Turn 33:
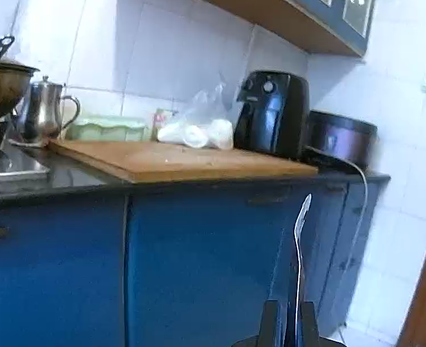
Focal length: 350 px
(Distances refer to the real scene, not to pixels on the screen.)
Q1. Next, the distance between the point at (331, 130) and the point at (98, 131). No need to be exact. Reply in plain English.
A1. Going straight from the point at (331, 130) to the point at (98, 131) covers 88 cm.

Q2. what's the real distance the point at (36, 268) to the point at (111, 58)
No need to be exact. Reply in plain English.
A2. Measured point to point, the point at (36, 268) and the point at (111, 58) are 72 cm apart.

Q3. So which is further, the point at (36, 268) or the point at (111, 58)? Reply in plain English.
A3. Ranking the point at (36, 268) and the point at (111, 58) by depth, the farther comes out as the point at (111, 58).

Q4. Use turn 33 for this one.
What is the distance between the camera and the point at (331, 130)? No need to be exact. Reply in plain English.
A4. The estimated depth of the point at (331, 130) from the camera is 132 cm.

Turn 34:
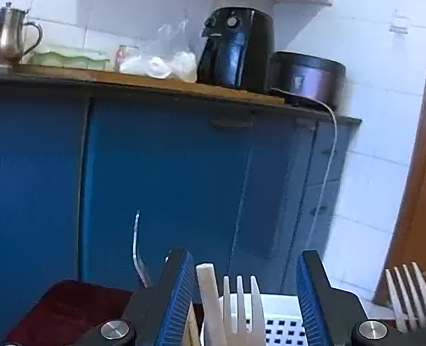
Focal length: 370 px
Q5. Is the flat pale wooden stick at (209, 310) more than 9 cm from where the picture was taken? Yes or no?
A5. Yes

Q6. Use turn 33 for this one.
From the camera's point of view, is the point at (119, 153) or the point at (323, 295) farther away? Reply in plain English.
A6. Of the pair the point at (323, 295) and the point at (119, 153), the one farther out is the point at (323, 295).

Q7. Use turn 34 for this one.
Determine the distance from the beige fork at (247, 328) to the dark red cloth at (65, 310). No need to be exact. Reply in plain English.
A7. The distance from the beige fork at (247, 328) to the dark red cloth at (65, 310) is 29 cm.

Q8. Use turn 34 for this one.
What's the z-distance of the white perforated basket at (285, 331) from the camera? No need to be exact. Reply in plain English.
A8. The z-distance from the camera to the white perforated basket at (285, 331) is 28 cm.

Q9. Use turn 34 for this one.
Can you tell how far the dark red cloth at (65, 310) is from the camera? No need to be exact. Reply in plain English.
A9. The dark red cloth at (65, 310) sits 36 cm from the camera.

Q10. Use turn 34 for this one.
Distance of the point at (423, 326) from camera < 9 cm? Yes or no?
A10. No

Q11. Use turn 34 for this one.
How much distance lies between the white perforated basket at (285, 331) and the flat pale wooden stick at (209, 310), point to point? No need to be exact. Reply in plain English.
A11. distance from the white perforated basket at (285, 331) to the flat pale wooden stick at (209, 310) is roughly 19 cm

